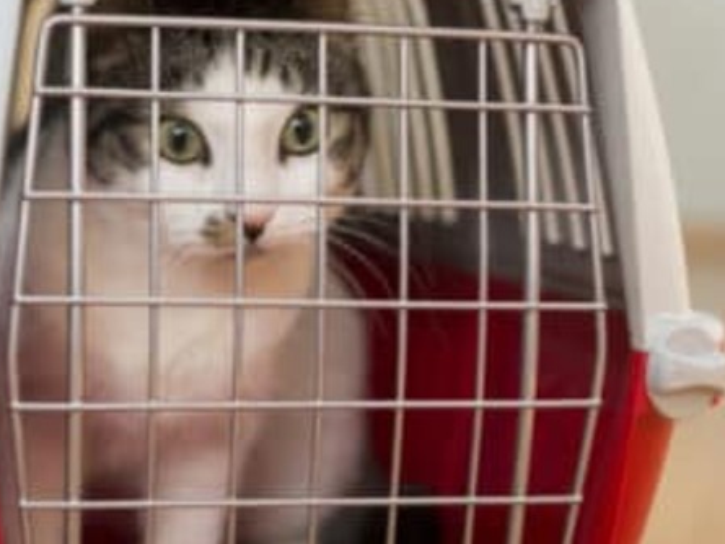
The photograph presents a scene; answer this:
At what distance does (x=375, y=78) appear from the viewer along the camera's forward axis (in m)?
1.19

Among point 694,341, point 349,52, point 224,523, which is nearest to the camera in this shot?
point 694,341

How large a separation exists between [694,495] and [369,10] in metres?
0.70

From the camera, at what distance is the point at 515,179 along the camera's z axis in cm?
103

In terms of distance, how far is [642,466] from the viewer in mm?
762

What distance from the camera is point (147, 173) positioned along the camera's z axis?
2.86 feet

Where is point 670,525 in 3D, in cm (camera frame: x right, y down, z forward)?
(30, 25, 140)

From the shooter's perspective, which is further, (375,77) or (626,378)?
(375,77)

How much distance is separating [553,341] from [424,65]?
1.05 feet

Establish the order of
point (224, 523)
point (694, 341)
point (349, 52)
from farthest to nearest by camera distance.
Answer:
point (349, 52), point (224, 523), point (694, 341)

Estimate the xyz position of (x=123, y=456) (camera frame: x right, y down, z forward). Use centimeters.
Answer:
(-16, 12, 90)

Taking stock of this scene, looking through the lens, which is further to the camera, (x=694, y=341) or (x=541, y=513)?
(x=541, y=513)

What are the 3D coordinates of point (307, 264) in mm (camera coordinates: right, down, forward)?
(-37, -5, 946)

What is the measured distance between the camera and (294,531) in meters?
1.03

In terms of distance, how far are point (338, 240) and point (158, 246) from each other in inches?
8.0

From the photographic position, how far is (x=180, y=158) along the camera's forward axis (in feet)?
2.81

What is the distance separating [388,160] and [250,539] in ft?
1.29

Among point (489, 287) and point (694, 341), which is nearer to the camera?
point (694, 341)

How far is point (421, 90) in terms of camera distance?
1.18 meters

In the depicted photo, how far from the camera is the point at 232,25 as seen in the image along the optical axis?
71 cm

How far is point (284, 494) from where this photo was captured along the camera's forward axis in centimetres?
100

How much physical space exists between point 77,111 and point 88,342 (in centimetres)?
19

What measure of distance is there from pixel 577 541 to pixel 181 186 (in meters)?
0.31
